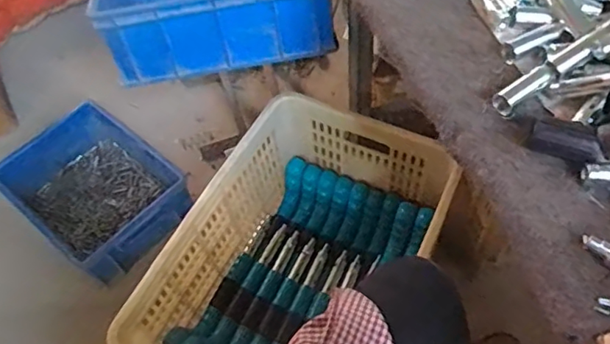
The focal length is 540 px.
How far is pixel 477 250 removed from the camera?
106.1cm

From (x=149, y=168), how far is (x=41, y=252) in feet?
0.953

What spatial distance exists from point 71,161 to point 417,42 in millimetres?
931

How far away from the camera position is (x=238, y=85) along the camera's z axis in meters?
1.373

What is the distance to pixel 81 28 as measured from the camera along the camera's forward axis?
1.524 metres

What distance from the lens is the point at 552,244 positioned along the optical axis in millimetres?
471

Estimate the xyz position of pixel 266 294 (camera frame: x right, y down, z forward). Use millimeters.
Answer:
(-73, 229, 1012)

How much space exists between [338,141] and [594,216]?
1.918ft

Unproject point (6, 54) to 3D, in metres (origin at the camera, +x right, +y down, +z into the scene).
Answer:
(-0.830, -0.325, 1.547)

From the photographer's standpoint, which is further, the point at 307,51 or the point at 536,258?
the point at 307,51

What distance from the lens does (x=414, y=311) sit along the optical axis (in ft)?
2.042

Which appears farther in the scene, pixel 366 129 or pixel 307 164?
pixel 307 164

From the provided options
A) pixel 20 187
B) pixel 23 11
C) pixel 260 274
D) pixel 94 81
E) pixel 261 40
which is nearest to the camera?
pixel 261 40

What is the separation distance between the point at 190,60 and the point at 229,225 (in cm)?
30.0

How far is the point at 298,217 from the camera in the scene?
113.1 cm

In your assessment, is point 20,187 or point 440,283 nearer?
point 440,283

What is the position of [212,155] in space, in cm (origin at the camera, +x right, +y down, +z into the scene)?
(-22.0, -3.8, 129.7)

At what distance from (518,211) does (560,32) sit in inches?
9.36

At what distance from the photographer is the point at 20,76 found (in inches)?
59.27

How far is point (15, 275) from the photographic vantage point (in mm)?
1214

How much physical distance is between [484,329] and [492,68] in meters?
0.564

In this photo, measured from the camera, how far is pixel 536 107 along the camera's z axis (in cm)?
56.0

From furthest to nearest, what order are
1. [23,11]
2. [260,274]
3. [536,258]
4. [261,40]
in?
[23,11], [260,274], [261,40], [536,258]
